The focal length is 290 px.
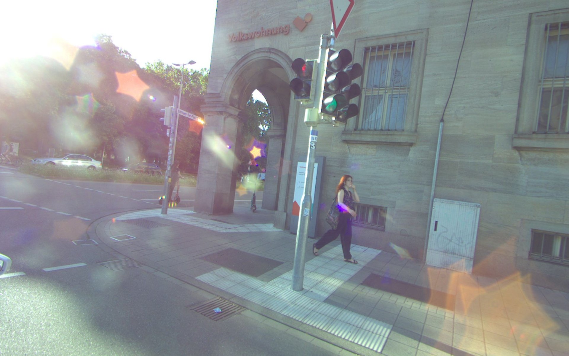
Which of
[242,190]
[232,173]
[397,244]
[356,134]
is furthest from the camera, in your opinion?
[242,190]

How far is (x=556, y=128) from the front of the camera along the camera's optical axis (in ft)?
17.8

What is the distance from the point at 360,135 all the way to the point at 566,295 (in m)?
4.56

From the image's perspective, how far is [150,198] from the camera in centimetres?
1282

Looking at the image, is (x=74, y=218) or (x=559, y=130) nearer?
(x=559, y=130)

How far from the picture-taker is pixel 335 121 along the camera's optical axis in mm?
4092

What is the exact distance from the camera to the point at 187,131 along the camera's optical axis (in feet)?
142

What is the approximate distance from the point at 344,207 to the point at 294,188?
2673 mm

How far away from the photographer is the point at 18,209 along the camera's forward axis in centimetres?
737

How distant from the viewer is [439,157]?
19.9 ft

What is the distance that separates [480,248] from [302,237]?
3.71m

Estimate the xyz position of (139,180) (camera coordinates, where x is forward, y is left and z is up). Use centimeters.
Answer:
(1865, 936, 34)

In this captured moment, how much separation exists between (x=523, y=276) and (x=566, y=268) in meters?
0.61

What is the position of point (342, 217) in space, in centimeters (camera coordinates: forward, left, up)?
(556, -107, -58)

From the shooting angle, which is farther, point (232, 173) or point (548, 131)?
point (232, 173)

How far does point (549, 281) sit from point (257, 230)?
588cm

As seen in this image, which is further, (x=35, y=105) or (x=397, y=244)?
(x=35, y=105)

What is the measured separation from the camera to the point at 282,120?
1271cm

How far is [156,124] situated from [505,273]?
130ft

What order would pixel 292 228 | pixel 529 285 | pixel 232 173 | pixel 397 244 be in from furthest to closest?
pixel 232 173, pixel 292 228, pixel 397 244, pixel 529 285

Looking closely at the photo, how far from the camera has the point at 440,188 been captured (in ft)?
19.9

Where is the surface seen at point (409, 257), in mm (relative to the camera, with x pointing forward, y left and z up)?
(6307, -2660, -1470)

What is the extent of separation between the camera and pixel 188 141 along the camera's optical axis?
4114cm
